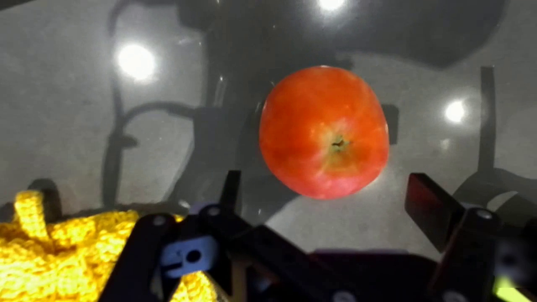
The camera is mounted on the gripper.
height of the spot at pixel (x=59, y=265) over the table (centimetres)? Its height is 3.0cm.
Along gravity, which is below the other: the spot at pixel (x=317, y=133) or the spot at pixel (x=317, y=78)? The spot at pixel (x=317, y=78) is lower.
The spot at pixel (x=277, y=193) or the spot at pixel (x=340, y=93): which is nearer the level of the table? The spot at pixel (x=277, y=193) is lower.
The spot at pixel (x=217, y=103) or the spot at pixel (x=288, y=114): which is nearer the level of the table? The spot at pixel (x=217, y=103) is lower.
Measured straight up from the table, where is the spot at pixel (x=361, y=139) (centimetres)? Its height is 8.1cm.
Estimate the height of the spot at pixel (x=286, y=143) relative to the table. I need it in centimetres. Its height is 7.7cm.
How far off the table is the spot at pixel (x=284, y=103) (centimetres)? It's 6.7cm up.
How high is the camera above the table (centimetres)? The camera is at 24.5cm.
